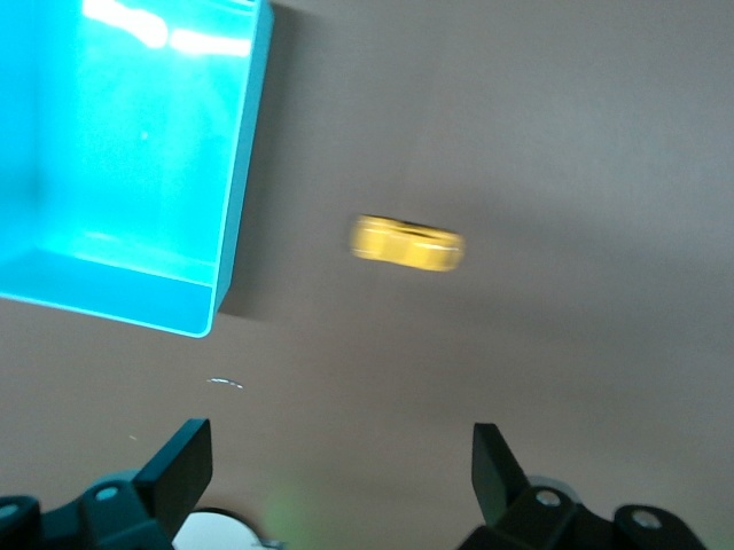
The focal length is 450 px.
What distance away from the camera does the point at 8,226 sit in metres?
0.462

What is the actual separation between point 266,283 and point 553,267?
13.33 inches

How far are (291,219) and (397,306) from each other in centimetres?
16.1

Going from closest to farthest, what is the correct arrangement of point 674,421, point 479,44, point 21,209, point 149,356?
point 479,44
point 21,209
point 149,356
point 674,421

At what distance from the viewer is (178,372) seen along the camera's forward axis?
561 millimetres

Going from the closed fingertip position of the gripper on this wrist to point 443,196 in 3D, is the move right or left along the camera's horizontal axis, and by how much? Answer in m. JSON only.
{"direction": "right", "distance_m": 0.091}

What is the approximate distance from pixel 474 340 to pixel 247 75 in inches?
15.22

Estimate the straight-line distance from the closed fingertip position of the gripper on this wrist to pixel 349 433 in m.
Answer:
0.457

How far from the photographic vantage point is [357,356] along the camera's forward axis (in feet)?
1.831

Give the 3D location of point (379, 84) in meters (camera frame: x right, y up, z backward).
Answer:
(0.009, 0.200, -0.452)

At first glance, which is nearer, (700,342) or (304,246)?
(304,246)

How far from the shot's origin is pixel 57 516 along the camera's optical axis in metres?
0.106

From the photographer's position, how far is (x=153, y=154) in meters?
0.472

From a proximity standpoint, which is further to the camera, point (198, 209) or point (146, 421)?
point (146, 421)

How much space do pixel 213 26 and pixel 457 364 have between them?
46.3cm

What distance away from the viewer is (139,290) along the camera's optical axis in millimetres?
478

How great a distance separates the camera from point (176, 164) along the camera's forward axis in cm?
47.6

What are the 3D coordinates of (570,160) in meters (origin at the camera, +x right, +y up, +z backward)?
(0.218, 0.130, -0.482)

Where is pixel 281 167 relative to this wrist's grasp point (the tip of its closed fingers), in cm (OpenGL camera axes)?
(-8.5, 18.3, -31.4)

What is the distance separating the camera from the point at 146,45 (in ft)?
1.433

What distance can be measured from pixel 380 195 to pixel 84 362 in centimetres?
42.3

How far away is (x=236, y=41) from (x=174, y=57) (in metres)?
0.065

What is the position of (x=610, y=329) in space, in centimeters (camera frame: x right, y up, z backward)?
(30.1, -6.2, -55.3)

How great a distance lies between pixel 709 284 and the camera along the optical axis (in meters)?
0.536

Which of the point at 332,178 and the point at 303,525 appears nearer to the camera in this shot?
the point at 332,178

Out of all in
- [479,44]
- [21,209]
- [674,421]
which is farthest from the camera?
[674,421]

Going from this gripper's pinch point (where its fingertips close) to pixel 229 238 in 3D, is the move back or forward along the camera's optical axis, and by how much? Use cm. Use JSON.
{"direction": "forward", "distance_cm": 29.1}
